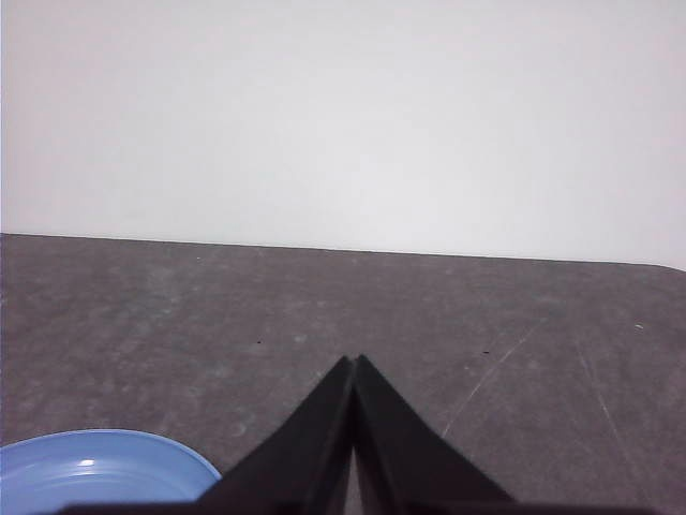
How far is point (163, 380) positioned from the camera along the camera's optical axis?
0.41 m

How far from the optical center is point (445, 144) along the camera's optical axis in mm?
685

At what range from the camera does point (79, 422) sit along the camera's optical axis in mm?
358

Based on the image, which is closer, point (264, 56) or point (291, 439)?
point (291, 439)

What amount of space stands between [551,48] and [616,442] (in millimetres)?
498

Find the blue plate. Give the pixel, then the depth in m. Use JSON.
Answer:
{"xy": [98, 470], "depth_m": 0.304}

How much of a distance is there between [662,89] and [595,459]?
0.54 metres

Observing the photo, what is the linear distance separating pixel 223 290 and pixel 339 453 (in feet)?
1.70

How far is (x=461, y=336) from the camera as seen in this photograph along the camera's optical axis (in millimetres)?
514

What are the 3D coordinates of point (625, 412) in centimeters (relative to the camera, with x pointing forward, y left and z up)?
(40.8, -23.0, -13.1)

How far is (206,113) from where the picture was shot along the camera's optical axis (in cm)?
67.0

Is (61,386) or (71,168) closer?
(61,386)

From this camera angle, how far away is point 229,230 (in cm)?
73.4

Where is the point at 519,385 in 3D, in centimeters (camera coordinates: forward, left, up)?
(43.5, -15.0, -11.6)

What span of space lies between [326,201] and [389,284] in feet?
0.56

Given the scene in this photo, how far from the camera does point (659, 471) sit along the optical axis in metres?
0.34

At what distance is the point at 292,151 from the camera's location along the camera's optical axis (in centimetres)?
68.9

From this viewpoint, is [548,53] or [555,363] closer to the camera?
[555,363]
